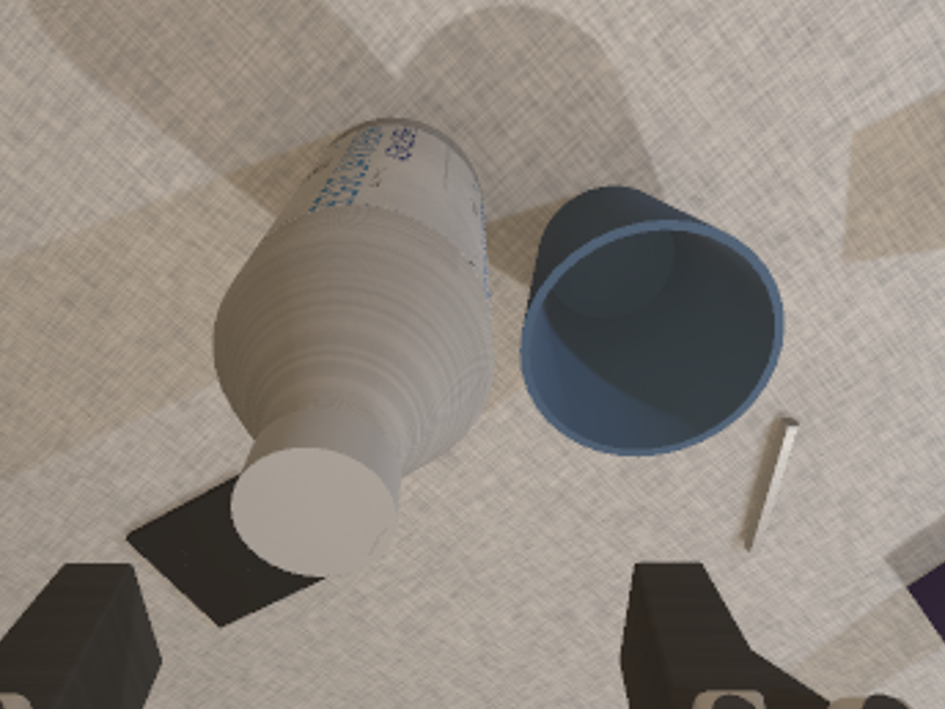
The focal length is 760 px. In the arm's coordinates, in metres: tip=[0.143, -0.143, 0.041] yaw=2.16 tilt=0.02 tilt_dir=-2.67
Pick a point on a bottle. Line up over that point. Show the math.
Bottle: pixel (355, 344)
Spot straight below the gripper: (417, 365)
Offset right in the image ≈ -0.012 m
Offset up in the image ≈ 0.007 m
Image right, in the arm's axes = (cos(yaw), sin(yaw)) = (cos(2.16), sin(2.16)) = (-0.556, 0.831)
Image up, in the arm's axes = (-sin(yaw), cos(yaw)) = (-0.831, -0.556)
Move = offset right × image right + offset up × image up = -0.012 × (-0.556, 0.831) + 0.007 × (-0.831, -0.556) = (0.001, -0.014) m
Goal = tip + move = (0.143, -0.143) + (0.001, -0.014) = (0.144, -0.157) m
Distance to move = √(0.001² + (-0.014)²) = 0.014 m
Lined up to begin with (within 0.02 m)? 0.014 < 0.02, so yes
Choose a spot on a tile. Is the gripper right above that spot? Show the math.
Tile: pixel (212, 559)
Spot straight below the gripper: (417, 365)
Offset right in the image ≈ -0.119 m
Offset up in the image ≈ -0.194 m
Image right, in the arm's axes = (cos(yaw), sin(yaw)) = (cos(2.16), sin(2.16)) = (-0.556, 0.831)
Image up, in the arm's axes = (-sin(yaw), cos(yaw)) = (-0.831, -0.556)
Move = offset right × image right + offset up × image up = -0.119 × (-0.556, 0.831) + (-0.194) × (-0.831, -0.556) = (0.227, 0.009) m
Goal = tip + move = (0.143, -0.143) + (0.227, 0.009) = (0.370, -0.134) m
Distance to move = √(0.227² + 0.009²) = 0.227 m
Lined up (within 0.02 m)? 0.227 ≥ 0.02, so no
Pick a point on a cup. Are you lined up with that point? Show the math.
Cup: pixel (646, 325)
Spot straight below the gripper: (417, 365)
Offset right in the image ≈ 0.085 m
Offset up in the image ≈ -0.056 m (measured parallel to the ground, though from here the point appears above the landing spot)
Image right, in the arm's axes = (cos(yaw), sin(yaw)) = (cos(2.16), sin(2.16)) = (-0.556, 0.831)
Image up, in the arm's axes = (-sin(yaw), cos(yaw)) = (-0.831, -0.556)
Move = offset right × image right + offset up × image up = 0.085 × (-0.556, 0.831) + (-0.056) × (-0.831, -0.556) = (-0.001, 0.102) m
Goal = tip + move = (0.143, -0.143) + (-0.001, 0.102) = (0.142, -0.041) m
Distance to move = √((-0.001)² + 0.102²) = 0.102 m
Lined up (within 0.02 m)? 0.102 ≥ 0.02, so no
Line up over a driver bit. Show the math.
Driver bit: pixel (770, 485)
Spot straight below the gripper: (417, 365)
Offset right in the image ≈ 0.158 m
Offset up in the image ≈ -0.144 m
Image right, in the arm's axes = (cos(yaw), sin(yaw)) = (cos(2.16), sin(2.16)) = (-0.556, 0.831)
Image up, in the arm's axes = (-sin(yaw), cos(yaw)) = (-0.831, -0.556)
Move = offset right × image right + offset up × image up = 0.158 × (-0.556, 0.831) + (-0.144) × (-0.831, -0.556) = (0.032, 0.211) m
Goal = tip + move = (0.143, -0.143) + (0.032, 0.211) = (0.175, 0.068) m
Distance to move = √(0.032² + 0.211²) = 0.213 m
Lined up to begin with (within 0.02 m)? 0.213 ≥ 0.02, so no
